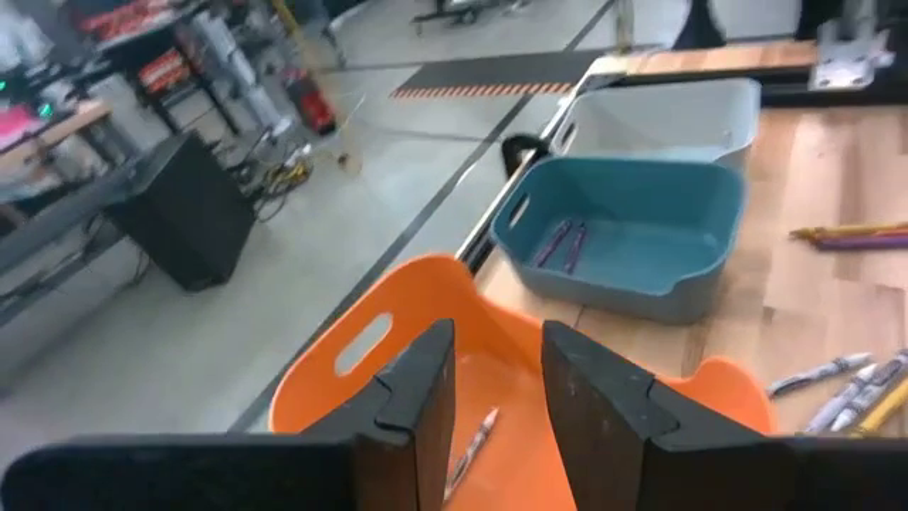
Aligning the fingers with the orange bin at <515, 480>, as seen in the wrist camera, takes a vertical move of 21.6 cm down.
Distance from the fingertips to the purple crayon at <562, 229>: 42.4 cm.
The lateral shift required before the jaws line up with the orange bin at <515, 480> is 3.2 cm right.
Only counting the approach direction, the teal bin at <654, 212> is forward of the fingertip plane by 36.2 cm.
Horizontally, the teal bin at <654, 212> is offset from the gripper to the right.
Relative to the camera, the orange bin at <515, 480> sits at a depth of 34.1 cm.
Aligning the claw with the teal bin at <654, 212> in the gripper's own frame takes 19.0 cm right and 5.9 cm down.
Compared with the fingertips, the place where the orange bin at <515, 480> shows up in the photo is lower.
